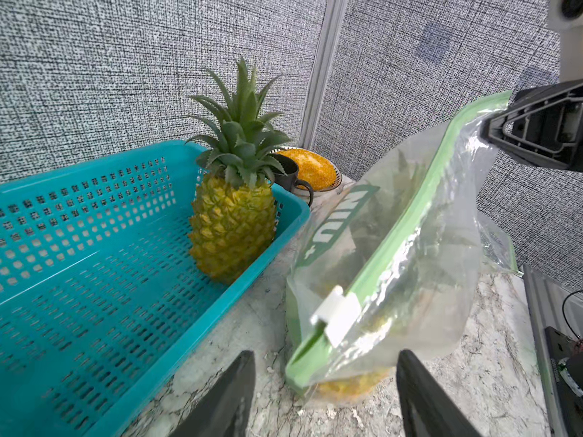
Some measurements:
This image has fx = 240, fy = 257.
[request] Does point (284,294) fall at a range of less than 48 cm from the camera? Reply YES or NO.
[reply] YES
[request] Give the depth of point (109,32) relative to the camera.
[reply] approx. 37.9 cm
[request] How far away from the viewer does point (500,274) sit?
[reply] approx. 51.2 cm
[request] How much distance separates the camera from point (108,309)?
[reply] approx. 30.8 cm
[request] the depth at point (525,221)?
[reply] approx. 53.7 cm
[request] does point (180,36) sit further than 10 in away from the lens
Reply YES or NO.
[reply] YES
